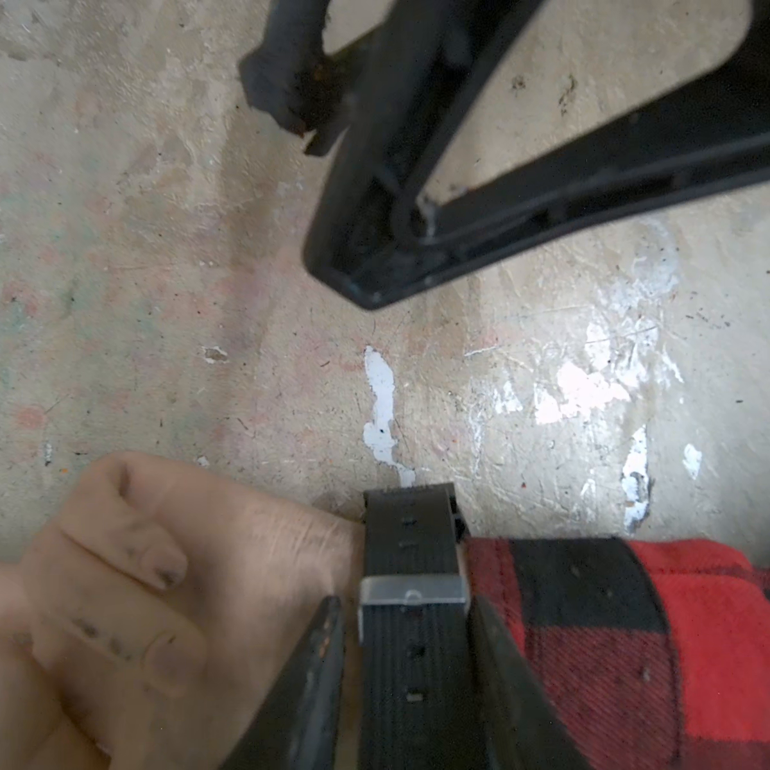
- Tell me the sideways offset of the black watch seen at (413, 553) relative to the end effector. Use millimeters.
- 1 mm right
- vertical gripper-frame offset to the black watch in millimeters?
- 12 mm up
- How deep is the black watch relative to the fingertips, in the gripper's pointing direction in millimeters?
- 7 mm
